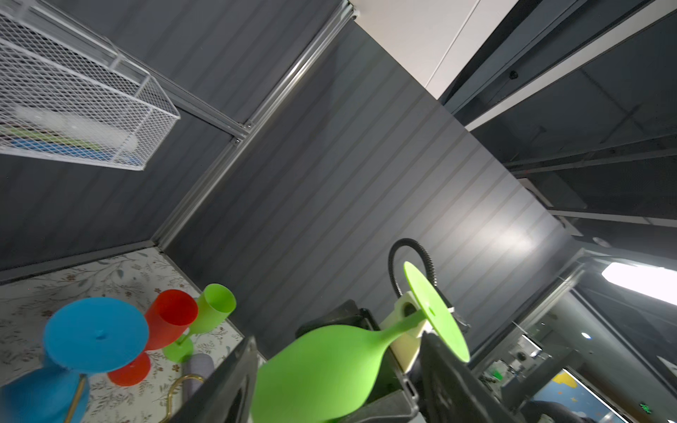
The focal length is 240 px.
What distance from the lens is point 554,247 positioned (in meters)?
0.73

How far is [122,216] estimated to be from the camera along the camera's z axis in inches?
24.45

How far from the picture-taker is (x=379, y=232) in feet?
2.51

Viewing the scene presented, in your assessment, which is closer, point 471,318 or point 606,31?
point 471,318

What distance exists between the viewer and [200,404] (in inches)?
2.41

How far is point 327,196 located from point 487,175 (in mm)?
501

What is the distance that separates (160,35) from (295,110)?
0.41m

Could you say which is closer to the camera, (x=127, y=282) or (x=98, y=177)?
(x=98, y=177)

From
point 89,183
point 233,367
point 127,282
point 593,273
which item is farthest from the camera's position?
point 593,273

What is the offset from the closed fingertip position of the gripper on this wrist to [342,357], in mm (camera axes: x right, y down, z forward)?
(4, 55, 90)

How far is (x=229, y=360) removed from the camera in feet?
0.25

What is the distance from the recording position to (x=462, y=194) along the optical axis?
29.05 inches

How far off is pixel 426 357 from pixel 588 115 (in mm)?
3559

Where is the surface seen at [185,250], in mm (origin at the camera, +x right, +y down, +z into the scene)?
(-535, 125, 829)

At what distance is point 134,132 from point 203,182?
0.49 m

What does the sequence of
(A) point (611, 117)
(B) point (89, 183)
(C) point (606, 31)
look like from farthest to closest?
1. (A) point (611, 117)
2. (C) point (606, 31)
3. (B) point (89, 183)

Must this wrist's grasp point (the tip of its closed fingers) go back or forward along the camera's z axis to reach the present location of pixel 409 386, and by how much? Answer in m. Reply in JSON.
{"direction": "forward", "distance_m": 0.145}

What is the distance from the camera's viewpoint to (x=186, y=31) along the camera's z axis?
421mm

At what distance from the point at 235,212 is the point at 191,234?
176mm

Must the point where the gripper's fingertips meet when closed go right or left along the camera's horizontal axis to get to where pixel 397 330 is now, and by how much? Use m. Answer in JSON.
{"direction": "right", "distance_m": 0.048}

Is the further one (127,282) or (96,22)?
(127,282)

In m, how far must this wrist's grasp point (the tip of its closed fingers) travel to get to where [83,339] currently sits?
0.26

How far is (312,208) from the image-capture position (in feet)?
2.56

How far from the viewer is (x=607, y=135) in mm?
2395

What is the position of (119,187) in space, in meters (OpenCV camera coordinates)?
(-0.507, -0.054, 0.546)

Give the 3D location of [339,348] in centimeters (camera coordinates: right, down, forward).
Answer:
(0.0, 10.1, 18.9)

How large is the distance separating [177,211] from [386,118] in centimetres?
74.4
